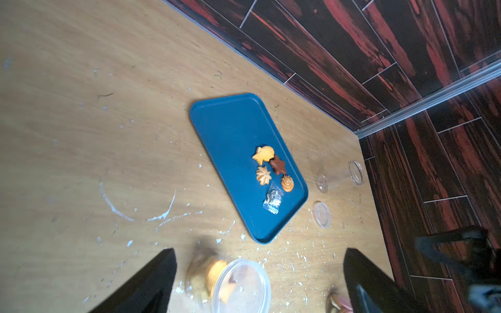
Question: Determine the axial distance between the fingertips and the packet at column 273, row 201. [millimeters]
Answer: 248 mm.

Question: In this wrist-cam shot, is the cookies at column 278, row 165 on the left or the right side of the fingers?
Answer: Right.

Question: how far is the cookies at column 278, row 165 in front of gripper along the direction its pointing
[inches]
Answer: 12.5 in.

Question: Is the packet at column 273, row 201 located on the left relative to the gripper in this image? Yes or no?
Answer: No.

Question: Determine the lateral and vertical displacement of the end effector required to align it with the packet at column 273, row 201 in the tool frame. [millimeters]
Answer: Right by 37 mm and down by 170 mm.

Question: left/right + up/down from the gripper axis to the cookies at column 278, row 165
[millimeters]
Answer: Right by 54 mm and down by 124 mm.

